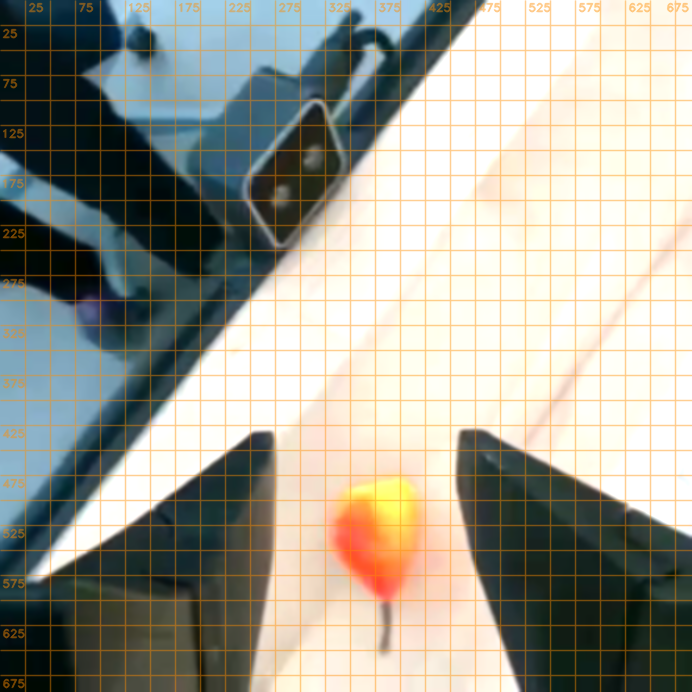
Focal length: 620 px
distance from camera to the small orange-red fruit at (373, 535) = 18 cm
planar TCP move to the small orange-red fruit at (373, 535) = right 1 cm, down 6 cm
